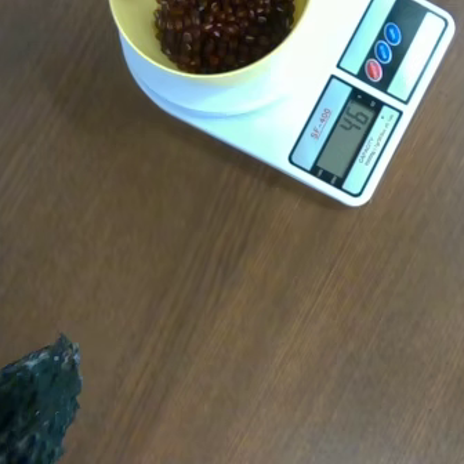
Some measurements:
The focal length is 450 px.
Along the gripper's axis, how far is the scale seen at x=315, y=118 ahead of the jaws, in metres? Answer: ~0.233 metres
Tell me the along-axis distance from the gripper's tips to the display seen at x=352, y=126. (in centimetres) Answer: ~23.2 centimetres
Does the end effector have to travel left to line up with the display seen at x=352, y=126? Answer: no
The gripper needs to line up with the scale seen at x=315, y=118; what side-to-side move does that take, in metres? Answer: 0.015 metres to the right
